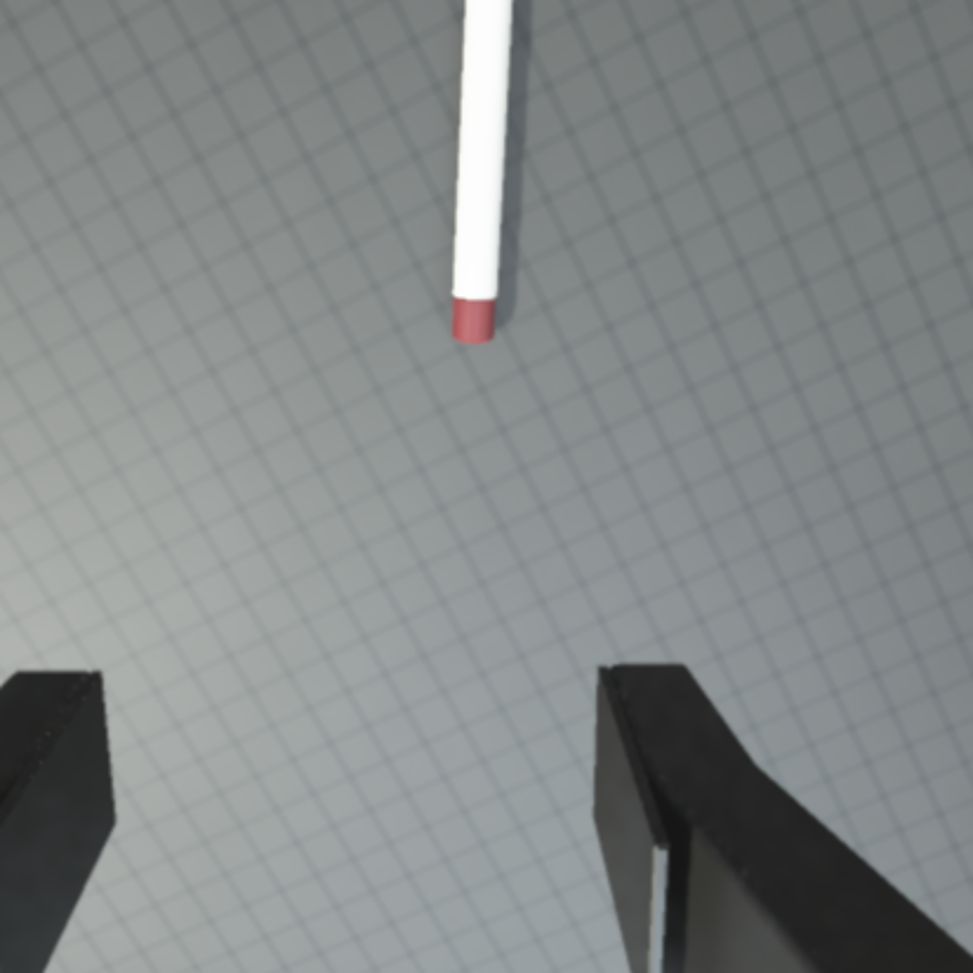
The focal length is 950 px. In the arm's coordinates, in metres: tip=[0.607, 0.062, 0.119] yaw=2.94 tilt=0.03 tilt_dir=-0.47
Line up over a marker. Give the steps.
Marker: pixel (484, 104)
Going straight down, the gripper lands at: (420, 395)
Gap right in the picture ≈ 0.017 m
Gap up in the picture ≈ 0.080 m
Picture right, in the arm's axes = (cos(yaw), sin(yaw)) = (cos(2.94), sin(2.94)) = (-0.980, 0.200)
Picture up, in the arm's axes = (-sin(yaw), cos(yaw)) = (-0.200, -0.980)
Move = gap right × picture right + gap up × picture up = 0.017 × (-0.980, 0.200) + 0.080 × (-0.200, -0.980) = (-0.033, -0.075) m
New position = tip + move = (0.607, 0.062) + (-0.033, -0.075) = (0.574, -0.013) m
Length of the move = √((-0.033)² + (-0.075)²) = 0.082 m
Lined up before the move (within 0.02 m)? 0.082 ≥ 0.02, so no
